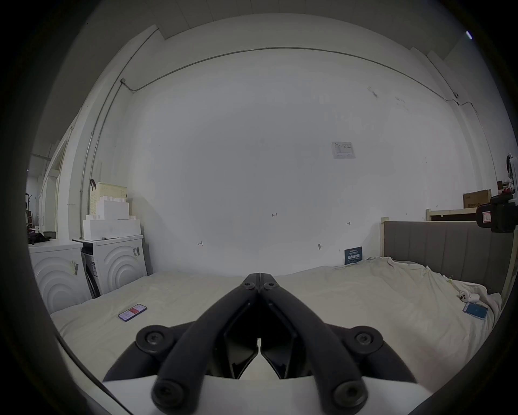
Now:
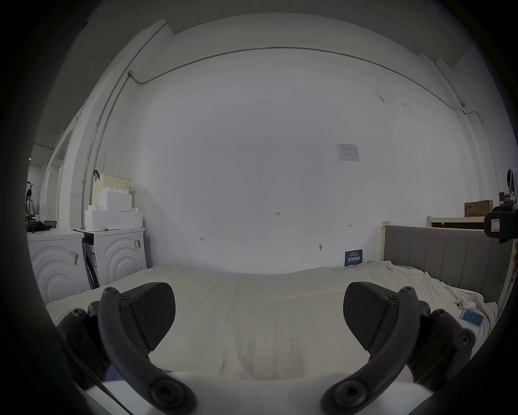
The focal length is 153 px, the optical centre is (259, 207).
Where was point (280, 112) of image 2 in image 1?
[272, 113]
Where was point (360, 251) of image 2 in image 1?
[360, 248]
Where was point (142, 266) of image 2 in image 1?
[142, 273]
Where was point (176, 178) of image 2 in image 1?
[171, 184]
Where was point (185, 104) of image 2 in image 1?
[178, 109]
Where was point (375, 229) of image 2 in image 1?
[374, 225]
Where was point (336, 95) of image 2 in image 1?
[328, 94]
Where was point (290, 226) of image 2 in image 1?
[288, 227]
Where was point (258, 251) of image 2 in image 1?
[256, 254]
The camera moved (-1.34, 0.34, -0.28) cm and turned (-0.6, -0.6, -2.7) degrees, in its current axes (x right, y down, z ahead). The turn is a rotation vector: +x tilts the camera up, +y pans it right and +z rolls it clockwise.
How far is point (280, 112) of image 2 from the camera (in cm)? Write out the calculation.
In image 1: (272, 113)
Lens distortion: too large to triangulate
Depth by eye ≈ 123.5 cm
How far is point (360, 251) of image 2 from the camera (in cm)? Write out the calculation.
In image 1: (360, 248)
Lens distortion: too large to triangulate
Depth by eye ≈ 110.8 cm
